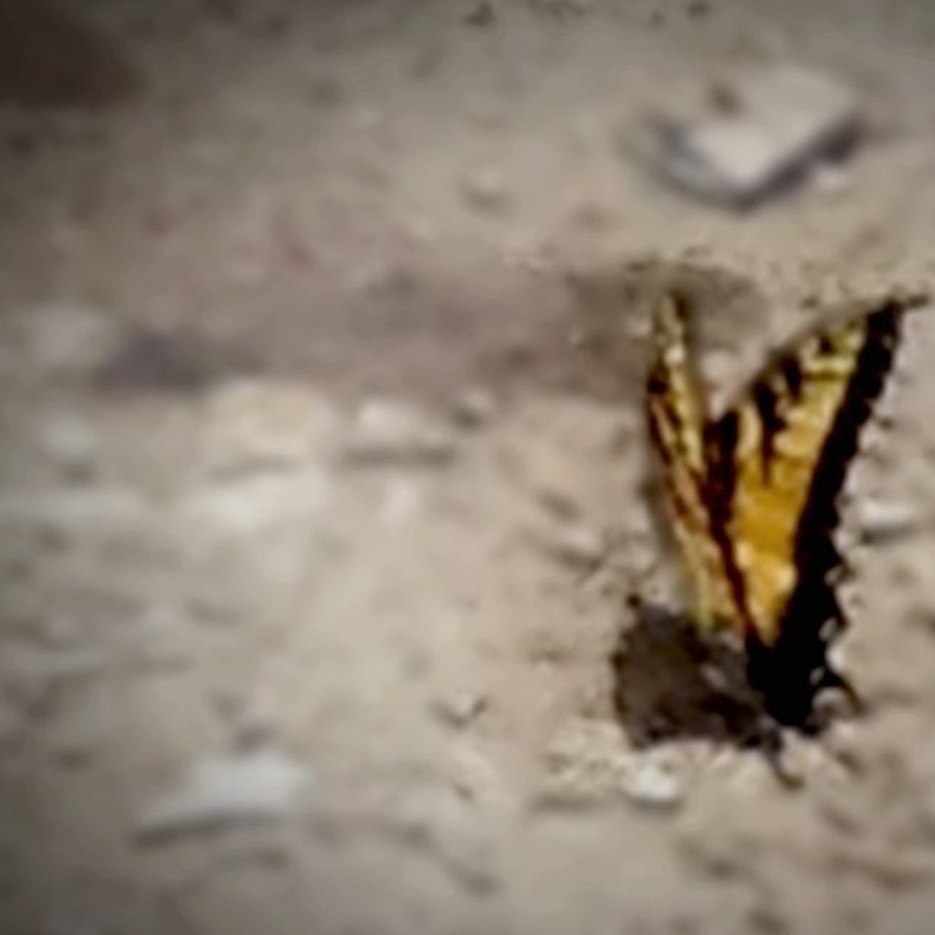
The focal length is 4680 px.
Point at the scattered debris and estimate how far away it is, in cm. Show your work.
Position in the image: (754, 135)
Edges: (650, 167), (859, 104)
Span in the image = √((859 - 650)² + (167 - 104)²) = 218 px
Real span ≈ 2.7 cm
Distance from the camera = focal length × real span / span in the image = 4680 × 2.7 / 218 = 58.0 cm
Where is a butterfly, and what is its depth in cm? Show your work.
Position in the image: (769, 491)
Edges: (766, 709), (780, 346)
Span in the image = √((780 - 766)² + (709 - 346)²) = 363 px
Real span ≈ 4.3 cm
Distance from the camera = focal length × real span / span in the image = 4680 × 4.3 / 363 = 55.4 cm
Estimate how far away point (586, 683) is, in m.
0.54
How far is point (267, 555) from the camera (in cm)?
54.7
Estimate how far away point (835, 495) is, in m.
0.55
